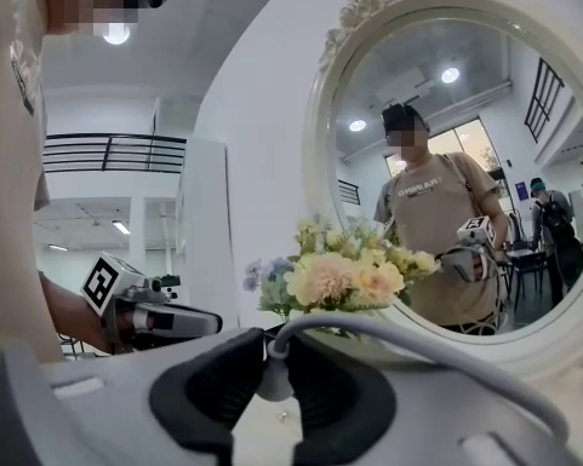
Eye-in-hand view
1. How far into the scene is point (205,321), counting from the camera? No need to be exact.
That's 7 in.
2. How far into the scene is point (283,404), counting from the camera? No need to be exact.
That's 11 in.
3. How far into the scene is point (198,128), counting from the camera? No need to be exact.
That's 97 in.
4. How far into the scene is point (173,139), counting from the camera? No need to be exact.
That's 116 in.
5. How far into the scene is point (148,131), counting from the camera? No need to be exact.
That's 110 in.
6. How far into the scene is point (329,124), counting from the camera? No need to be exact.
That's 15 in.
